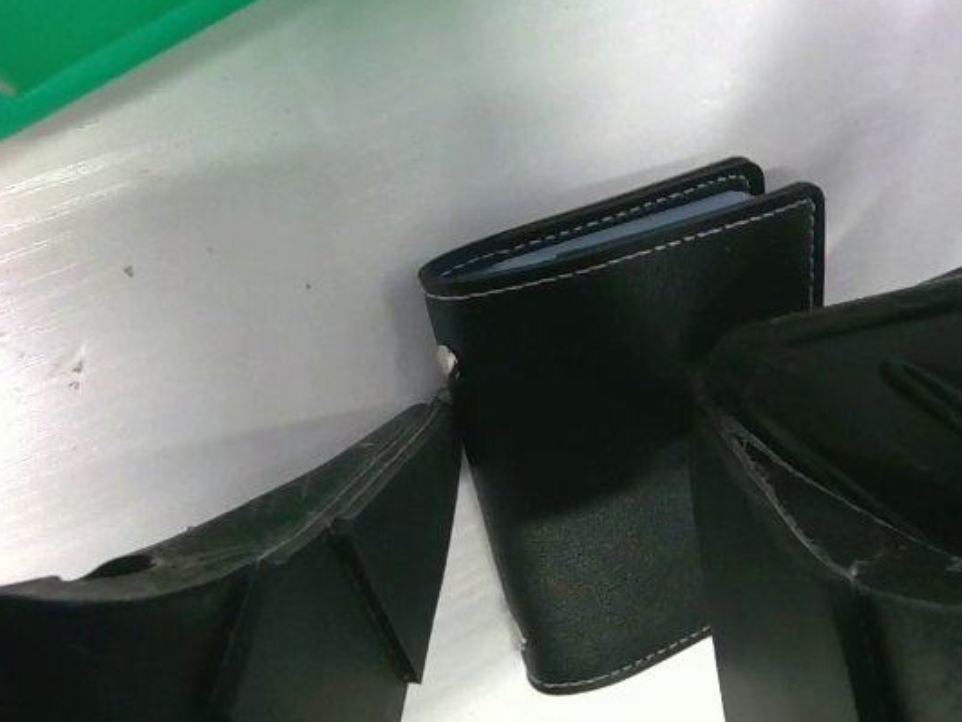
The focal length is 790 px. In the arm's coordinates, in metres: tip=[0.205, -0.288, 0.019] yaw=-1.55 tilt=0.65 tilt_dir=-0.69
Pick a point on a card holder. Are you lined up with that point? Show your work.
Card holder: at (584, 304)
Where the gripper would land if lowered vertically: (568, 418)
Gap right in the picture: about 0.002 m
Gap up in the picture: about 0.023 m
Picture right, in the arm's axes = (cos(yaw), sin(yaw)) = (cos(-1.55), sin(-1.55)) = (0.021, -1.000)
Picture up, in the arm's axes = (-sin(yaw), cos(yaw)) = (1.000, 0.021)
Move = gap right * picture right + gap up * picture up = 0.002 * (0.021, -1.000) + 0.023 * (1.000, 0.021) = (0.023, -0.002) m
Target = tip + move = (0.205, -0.288) + (0.023, -0.002) = (0.228, -0.290) m
Length of the move = sqrt(0.023^2 + (-0.002)^2) = 0.023 m
Lined up (within 0.02 m)? 0.023 >= 0.02, so no
